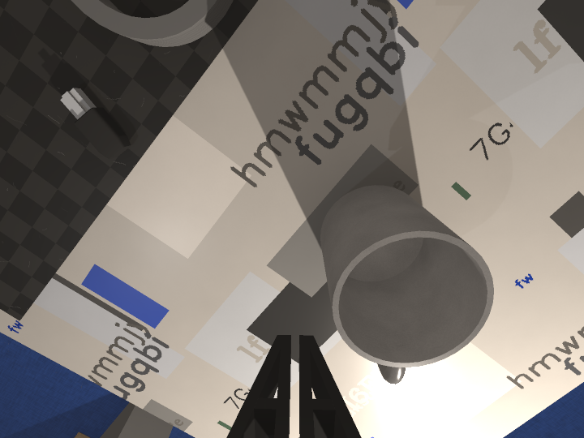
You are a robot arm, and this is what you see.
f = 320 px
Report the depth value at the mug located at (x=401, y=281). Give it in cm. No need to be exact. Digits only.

23

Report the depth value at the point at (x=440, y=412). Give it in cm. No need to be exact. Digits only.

29

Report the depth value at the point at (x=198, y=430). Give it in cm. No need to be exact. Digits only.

30

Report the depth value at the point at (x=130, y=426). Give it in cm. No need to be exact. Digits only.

94

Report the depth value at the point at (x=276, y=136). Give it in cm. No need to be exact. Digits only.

21

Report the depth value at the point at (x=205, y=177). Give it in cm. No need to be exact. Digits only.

22

